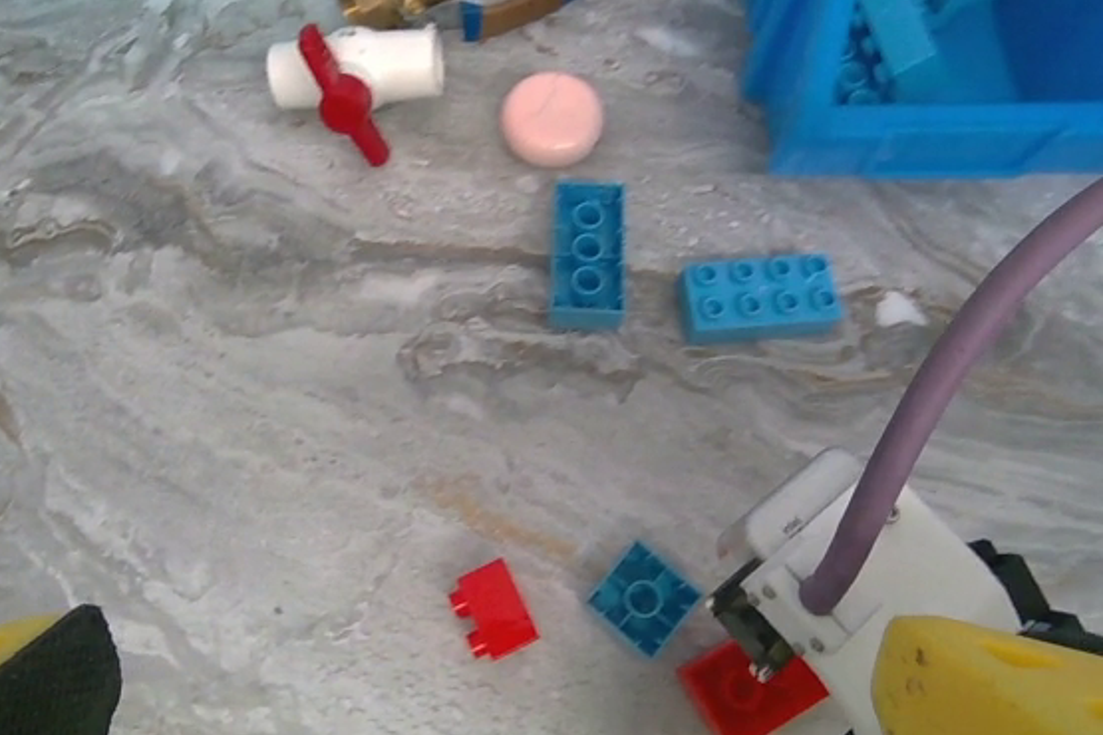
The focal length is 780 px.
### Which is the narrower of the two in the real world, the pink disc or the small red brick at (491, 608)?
the small red brick

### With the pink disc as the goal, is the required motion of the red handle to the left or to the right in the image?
right

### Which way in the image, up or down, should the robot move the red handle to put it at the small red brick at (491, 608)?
down

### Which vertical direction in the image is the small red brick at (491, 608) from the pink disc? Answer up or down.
down

